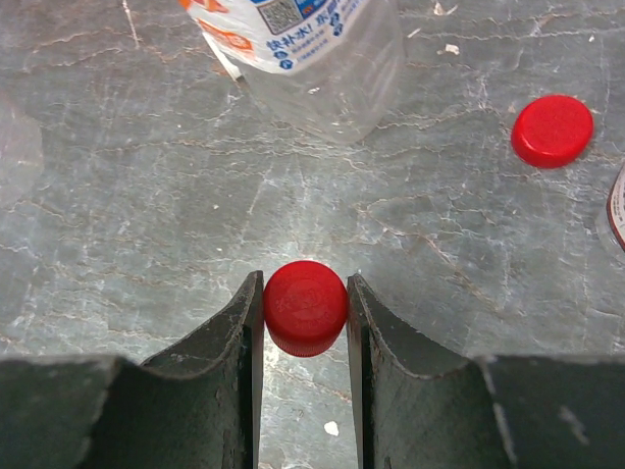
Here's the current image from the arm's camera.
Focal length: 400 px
Distance to pixel [113, 115] exceeds distance to pixel [223, 385] by how much?
(A) 5.2 cm
(B) 19.9 cm
(C) 10.2 cm
(B) 19.9 cm
Camera distance of pixel [588, 128]?
(A) 32.0 cm
(B) 17.1 cm
(C) 4.9 cm
(D) 9.1 cm
(B) 17.1 cm
What depth would a depth sensor at the camera report for pixel [128, 118]?
(A) 52.9 cm
(B) 27.0 cm
(C) 37.8 cm
(B) 27.0 cm
Report the depth value at pixel [322, 355].
(A) 20.1 cm
(B) 92.6 cm
(C) 198.5 cm
(D) 43.2 cm
(A) 20.1 cm
Give the depth of pixel [607, 63] relative to the camera.
(A) 4.9 cm
(B) 9.5 cm
(C) 2.5 cm
(D) 18.4 cm
(D) 18.4 cm
